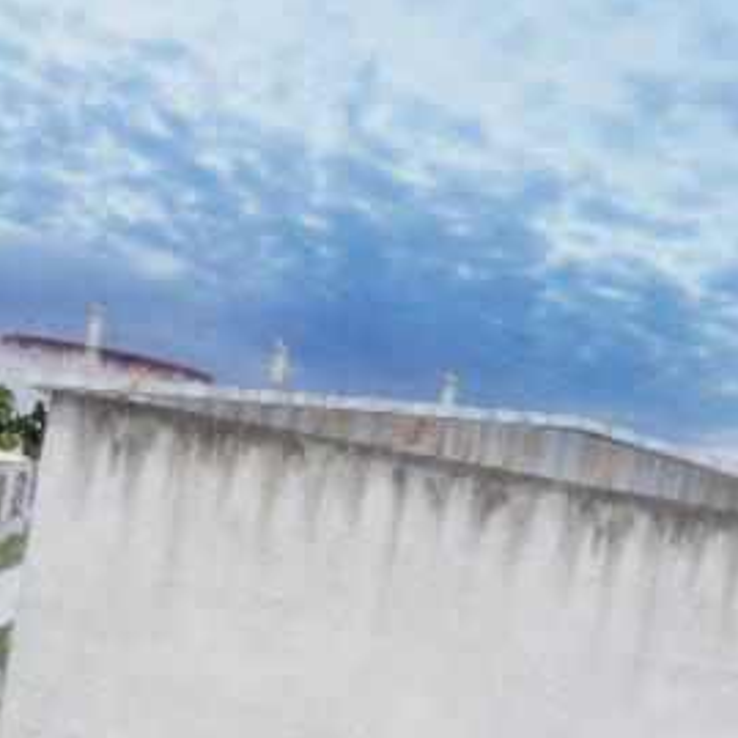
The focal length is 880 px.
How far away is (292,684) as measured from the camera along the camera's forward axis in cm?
1351

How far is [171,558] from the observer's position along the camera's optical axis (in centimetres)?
1341

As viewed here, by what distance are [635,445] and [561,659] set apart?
3727mm

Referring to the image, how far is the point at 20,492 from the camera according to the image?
5893 cm

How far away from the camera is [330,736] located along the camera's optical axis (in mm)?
13526

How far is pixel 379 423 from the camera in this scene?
1423 centimetres

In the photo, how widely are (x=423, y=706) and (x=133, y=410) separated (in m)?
6.74

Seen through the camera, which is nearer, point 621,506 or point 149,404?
point 149,404

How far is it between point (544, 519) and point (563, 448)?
3.99 ft

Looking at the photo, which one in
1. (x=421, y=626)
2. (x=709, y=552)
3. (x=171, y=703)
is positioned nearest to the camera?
(x=171, y=703)

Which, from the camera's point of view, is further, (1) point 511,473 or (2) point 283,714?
(1) point 511,473

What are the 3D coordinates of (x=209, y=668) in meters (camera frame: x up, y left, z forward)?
(-4.86, 2.56, 13.32)

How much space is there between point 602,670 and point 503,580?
2339 mm

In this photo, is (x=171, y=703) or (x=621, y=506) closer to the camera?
(x=171, y=703)

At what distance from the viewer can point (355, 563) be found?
45.6 feet

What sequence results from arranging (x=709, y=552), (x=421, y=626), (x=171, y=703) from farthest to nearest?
(x=709, y=552) > (x=421, y=626) > (x=171, y=703)

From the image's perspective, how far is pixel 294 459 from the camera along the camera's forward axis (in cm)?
1393

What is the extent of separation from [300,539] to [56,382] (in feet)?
14.6

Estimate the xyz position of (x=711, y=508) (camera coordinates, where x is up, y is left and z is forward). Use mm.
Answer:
(-2506, -5740, 15064)

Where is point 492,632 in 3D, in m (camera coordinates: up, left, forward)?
(-4.46, -2.03, 14.18)

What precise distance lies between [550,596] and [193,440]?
6.41 metres

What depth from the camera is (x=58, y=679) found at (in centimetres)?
1288

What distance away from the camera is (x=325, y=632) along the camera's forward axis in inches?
539
